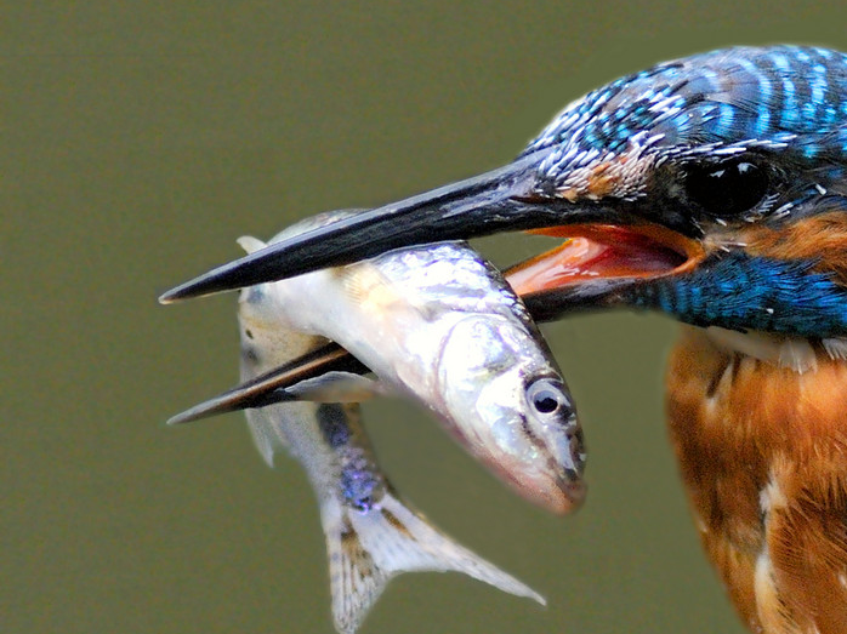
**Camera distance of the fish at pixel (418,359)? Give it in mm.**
130

